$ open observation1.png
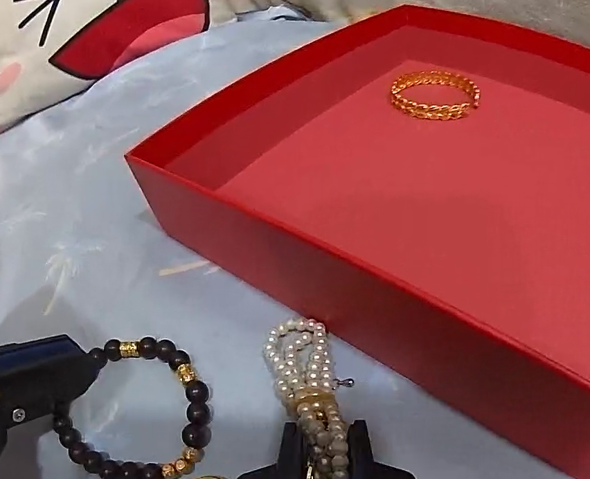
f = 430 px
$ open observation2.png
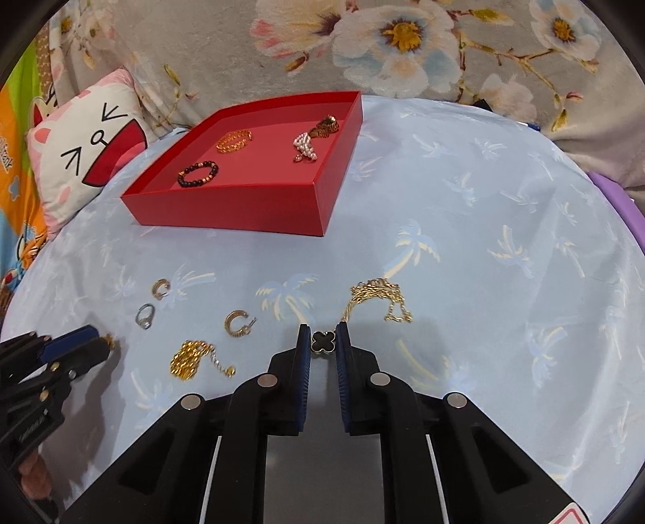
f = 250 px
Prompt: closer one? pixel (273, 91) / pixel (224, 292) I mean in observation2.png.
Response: pixel (224, 292)

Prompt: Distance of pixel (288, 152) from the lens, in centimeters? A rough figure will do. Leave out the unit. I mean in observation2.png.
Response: 28

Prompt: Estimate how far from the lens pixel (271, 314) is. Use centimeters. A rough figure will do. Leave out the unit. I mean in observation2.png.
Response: 15

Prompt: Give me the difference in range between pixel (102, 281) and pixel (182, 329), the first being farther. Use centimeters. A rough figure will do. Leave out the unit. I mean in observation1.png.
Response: 3

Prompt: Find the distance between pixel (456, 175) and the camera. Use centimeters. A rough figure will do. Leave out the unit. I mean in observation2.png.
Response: 22

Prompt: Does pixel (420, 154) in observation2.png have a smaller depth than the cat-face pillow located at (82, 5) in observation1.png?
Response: yep

